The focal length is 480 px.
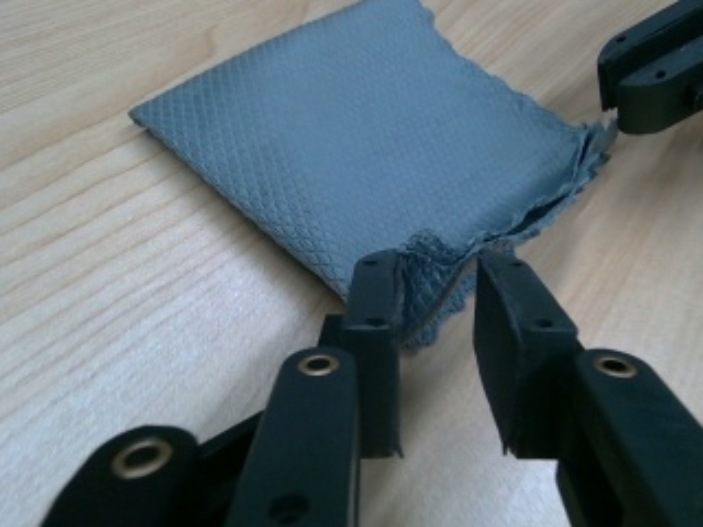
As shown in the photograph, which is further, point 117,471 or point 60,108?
point 60,108

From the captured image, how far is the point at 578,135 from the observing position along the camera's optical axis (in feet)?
0.586

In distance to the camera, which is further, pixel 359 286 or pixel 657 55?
pixel 657 55

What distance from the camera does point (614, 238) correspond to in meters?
0.160

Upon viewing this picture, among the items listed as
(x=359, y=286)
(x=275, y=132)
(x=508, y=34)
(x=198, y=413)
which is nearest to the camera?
(x=359, y=286)

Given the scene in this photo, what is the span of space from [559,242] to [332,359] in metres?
0.113

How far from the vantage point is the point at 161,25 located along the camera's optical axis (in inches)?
7.21

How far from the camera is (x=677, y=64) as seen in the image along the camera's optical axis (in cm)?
13.9

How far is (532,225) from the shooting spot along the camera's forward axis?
149mm

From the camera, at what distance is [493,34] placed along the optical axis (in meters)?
0.218

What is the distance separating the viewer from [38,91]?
0.513 feet

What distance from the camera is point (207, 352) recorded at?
4.72 inches

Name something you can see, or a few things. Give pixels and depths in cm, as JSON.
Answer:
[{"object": "cloth", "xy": [365, 121], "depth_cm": 17.0}]

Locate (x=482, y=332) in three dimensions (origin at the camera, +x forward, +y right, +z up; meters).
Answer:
(0.093, 0.026, -0.014)

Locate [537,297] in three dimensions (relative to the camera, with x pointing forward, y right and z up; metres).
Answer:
(0.080, 0.032, -0.006)

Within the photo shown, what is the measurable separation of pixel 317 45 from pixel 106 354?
13.2 cm

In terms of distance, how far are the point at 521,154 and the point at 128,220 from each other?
132 millimetres

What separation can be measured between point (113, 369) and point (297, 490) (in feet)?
0.267
